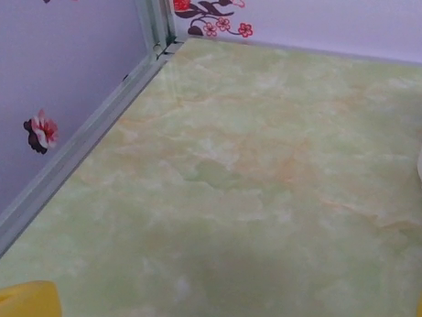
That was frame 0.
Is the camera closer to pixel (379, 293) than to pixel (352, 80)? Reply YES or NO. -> YES
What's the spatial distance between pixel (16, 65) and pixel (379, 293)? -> 345 mm or so.
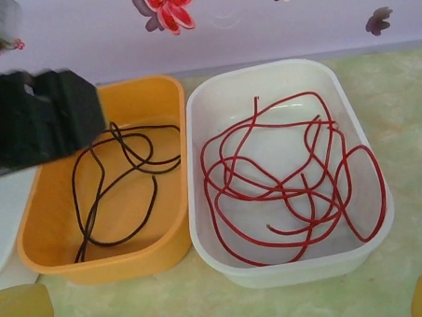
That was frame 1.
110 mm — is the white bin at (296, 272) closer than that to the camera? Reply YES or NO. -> NO
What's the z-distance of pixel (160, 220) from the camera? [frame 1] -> Estimated at 389 mm.
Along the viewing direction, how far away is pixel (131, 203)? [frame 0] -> It's about 283 mm away.
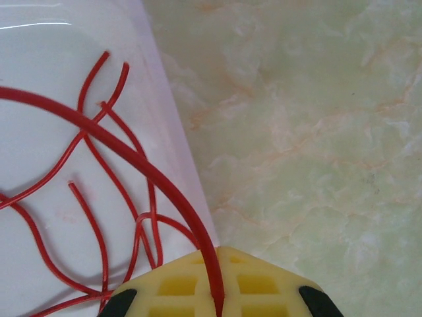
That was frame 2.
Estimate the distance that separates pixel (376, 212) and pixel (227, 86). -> Around 155 mm.
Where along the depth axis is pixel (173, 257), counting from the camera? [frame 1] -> Around 334 mm.
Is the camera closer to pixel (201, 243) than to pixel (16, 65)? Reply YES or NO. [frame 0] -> YES
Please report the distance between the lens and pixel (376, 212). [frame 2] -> Estimated at 204 mm.
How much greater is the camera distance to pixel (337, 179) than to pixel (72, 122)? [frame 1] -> Pixel (337, 179) is 108 mm farther back.
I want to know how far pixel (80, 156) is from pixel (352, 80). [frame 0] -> Estimated: 287 mm.
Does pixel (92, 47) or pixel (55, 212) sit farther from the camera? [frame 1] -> Pixel (92, 47), I'd say.
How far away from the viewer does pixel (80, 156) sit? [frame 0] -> Around 353 mm.
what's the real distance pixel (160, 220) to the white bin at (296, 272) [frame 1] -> Best guess: 168 mm.
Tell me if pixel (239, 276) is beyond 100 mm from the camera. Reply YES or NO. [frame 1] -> YES
